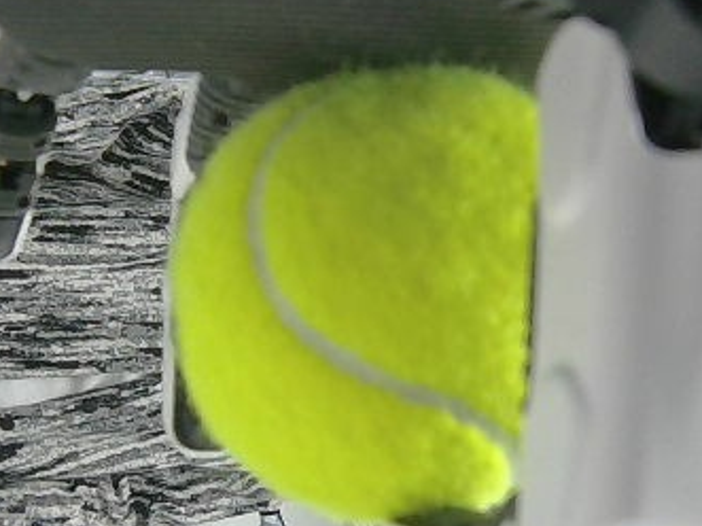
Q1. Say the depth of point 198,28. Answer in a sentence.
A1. From the viewpoint of this photo, point 198,28 is 9.3 centimeters away.

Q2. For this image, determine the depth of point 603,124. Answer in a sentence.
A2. Point 603,124 has a depth from the camera of 7.6 centimeters.

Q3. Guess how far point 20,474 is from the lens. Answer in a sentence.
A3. The distance between the lens and point 20,474 is 97.8 centimeters.

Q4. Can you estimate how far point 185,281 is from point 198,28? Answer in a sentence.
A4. The real-world distance between point 198,28 and point 185,281 is approximately 2.8 centimeters.

